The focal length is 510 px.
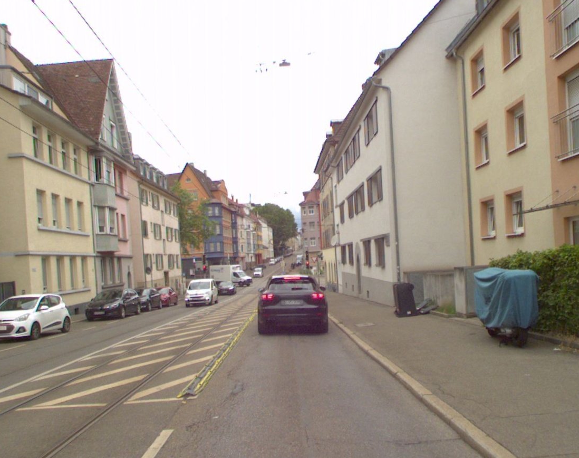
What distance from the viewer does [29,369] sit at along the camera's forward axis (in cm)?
1042

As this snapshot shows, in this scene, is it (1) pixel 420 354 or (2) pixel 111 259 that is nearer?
(1) pixel 420 354

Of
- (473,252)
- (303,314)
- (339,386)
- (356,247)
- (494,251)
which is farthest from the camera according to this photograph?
(356,247)

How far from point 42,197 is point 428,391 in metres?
24.9

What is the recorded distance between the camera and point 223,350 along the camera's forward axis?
10.8 meters

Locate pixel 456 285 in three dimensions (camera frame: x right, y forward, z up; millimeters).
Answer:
(4671, 14357, -1580)

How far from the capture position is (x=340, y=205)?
1435 inches

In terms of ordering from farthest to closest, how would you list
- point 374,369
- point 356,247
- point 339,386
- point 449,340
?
point 356,247 → point 449,340 → point 374,369 → point 339,386

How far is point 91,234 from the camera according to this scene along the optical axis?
105ft

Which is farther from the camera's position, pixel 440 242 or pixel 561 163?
pixel 440 242

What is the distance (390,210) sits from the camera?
20783 millimetres

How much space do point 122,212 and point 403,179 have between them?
25305 millimetres

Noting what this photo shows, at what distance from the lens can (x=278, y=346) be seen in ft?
37.6

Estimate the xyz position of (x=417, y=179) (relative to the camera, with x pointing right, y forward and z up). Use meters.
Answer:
(5.12, 20.86, 1.89)

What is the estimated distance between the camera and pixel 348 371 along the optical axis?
833 centimetres

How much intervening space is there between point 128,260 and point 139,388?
3369cm

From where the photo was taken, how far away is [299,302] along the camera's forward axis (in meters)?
13.4

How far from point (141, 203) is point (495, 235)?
33.0 metres

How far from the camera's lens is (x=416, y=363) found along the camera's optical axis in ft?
26.9

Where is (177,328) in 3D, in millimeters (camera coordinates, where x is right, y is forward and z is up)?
(-3938, 17644, -3482)

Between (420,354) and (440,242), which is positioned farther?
(440,242)

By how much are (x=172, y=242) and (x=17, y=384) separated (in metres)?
48.2

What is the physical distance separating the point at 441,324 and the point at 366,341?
2.80m
